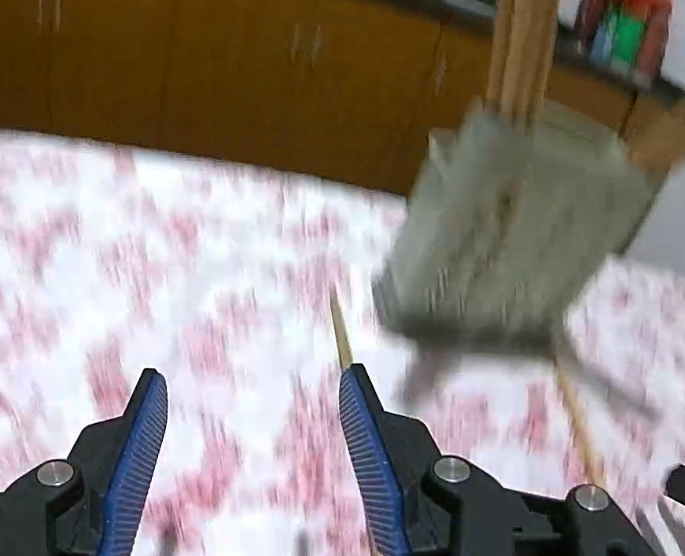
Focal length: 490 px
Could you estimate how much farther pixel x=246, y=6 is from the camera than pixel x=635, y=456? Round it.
0.89 m.
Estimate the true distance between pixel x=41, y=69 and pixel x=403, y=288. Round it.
1.42 m.
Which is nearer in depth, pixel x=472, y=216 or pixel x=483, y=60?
Pixel x=472, y=216.
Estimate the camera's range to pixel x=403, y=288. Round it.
0.28 m.
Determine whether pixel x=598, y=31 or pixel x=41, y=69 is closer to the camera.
Pixel x=41, y=69.
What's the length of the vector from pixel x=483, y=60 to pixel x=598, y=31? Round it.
0.75 m.
